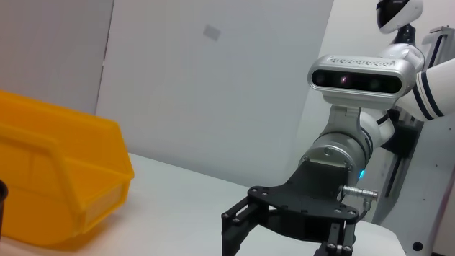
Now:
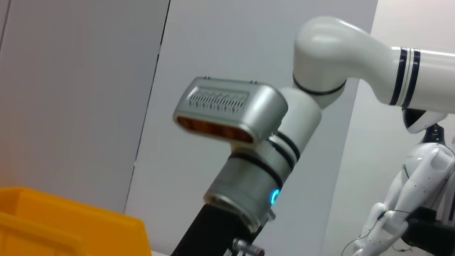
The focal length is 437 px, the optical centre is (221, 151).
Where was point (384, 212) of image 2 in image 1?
hidden
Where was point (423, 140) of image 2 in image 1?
[394, 41]
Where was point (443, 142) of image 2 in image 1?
[413, 43]
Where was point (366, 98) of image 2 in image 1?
out of view
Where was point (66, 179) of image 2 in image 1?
[32, 79]
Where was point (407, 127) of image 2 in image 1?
[380, 27]
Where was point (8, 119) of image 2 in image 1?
out of view
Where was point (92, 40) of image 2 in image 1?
out of view
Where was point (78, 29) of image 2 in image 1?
out of view
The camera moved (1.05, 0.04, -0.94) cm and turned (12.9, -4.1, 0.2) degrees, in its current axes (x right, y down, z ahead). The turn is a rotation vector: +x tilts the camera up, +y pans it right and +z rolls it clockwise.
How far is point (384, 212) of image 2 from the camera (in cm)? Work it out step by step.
Same point in image 1: hidden, so can't triangulate
Depth by eye: about 193.9 cm
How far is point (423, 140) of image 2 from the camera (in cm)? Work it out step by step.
Same point in image 1: (394, 41)
Lens distortion: small
Corrected for the turn = (394, 41) rotated by (-12.9, 4.1, -0.2) degrees = (425, 139)
Parallax in x = 425 - 423 = 2 px, too small to triangulate
Depth by eye: about 197.0 cm
